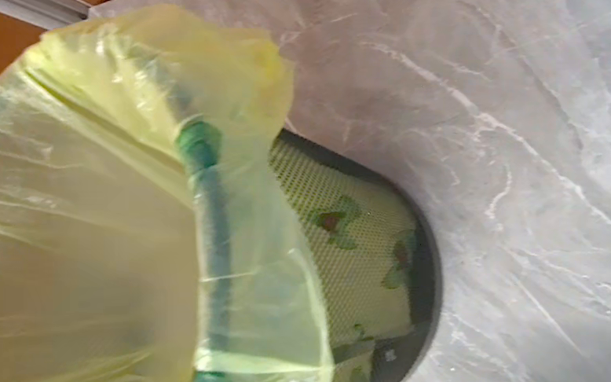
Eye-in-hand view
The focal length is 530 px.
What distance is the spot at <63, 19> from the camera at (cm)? 75.8 centimeters.
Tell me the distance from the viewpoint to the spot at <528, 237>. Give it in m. 0.379 meters.
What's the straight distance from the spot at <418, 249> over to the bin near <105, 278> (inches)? 8.8 inches.
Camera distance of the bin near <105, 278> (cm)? 36.9 centimeters.
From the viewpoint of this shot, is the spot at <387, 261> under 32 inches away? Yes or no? Yes.
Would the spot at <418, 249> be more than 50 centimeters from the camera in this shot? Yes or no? No.
